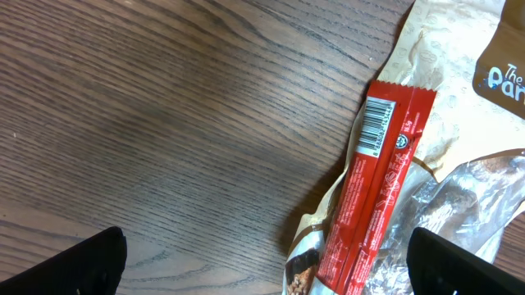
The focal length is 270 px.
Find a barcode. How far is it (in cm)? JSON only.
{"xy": [380, 106], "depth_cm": 14.9}
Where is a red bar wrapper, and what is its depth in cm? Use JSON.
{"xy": [398, 106], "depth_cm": 14.5}
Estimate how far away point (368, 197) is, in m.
0.151
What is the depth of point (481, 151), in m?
0.146
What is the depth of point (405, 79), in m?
0.147
